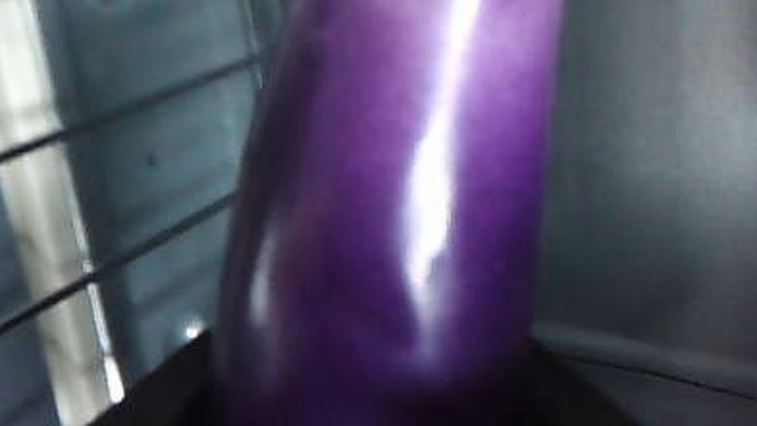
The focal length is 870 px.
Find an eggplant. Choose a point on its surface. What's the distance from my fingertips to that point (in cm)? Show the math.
Where the fingertips would meet: pixel (359, 356), depth ≈ 12.3 cm
Eggplant: pixel (378, 299), depth ≈ 8.4 cm
Ahead = object depth − fingertip depth = 8.4 − 12.3 = -3.9 cm
Right of the fingertips ≈ 0.2 cm
Down from the fingertips ≈ -1.5 cm
Distance = √(ahead² + right² + down²) = √((-3.9)² + 0.2² + (-1.5)²) = 4.2 cm
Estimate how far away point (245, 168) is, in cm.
9.4
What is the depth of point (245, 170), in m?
0.094
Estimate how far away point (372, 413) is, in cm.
8.4
